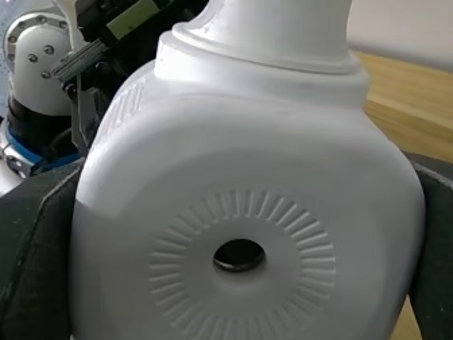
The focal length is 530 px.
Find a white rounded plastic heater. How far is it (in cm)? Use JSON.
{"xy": [247, 232], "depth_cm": 8.3}
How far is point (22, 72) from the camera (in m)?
0.291
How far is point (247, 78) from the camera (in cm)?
8.1
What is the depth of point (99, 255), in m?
0.082
